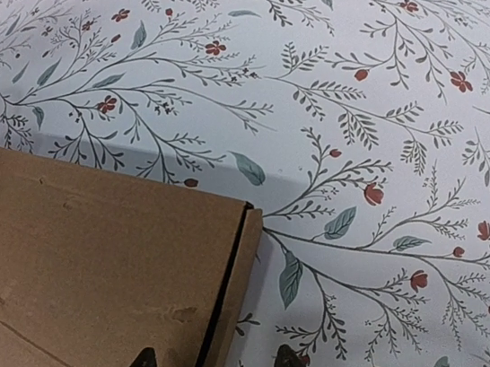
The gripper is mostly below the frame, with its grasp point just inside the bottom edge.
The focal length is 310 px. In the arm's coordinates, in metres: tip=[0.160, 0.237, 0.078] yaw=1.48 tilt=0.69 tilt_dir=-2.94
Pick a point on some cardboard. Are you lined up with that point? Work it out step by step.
Cardboard: pixel (75, 267)
Going straight down, the gripper lands at: (224, 348)
Gap right in the image ~ -0.065 m
Gap up in the image ~ 0.031 m
Image right, in the arm's axes = (cos(yaw), sin(yaw)) = (cos(1.48), sin(1.48)) = (0.091, 0.996)
Image up, in the arm's axes = (-sin(yaw), cos(yaw)) = (-0.996, 0.091)
Move = gap right * image right + gap up * image up = -0.065 * (0.091, 0.996) + 0.031 * (-0.996, 0.091) = (-0.037, -0.062) m
Target = tip + move = (0.160, 0.237) + (-0.037, -0.062) = (0.123, 0.175) m
Distance to move = sqrt((-0.037)**2 + (-0.062)**2) = 0.072 m
Lined up (within 0.02 m)? 0.072 >= 0.02, so no
